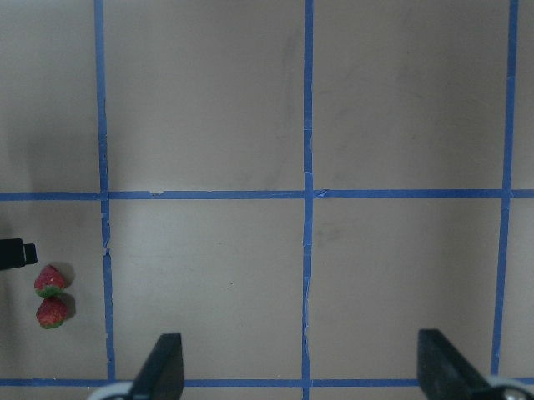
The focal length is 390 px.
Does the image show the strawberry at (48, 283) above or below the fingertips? above
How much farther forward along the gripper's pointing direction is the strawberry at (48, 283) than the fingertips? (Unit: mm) 279
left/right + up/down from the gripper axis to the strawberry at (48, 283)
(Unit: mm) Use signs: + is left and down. [270, 68]
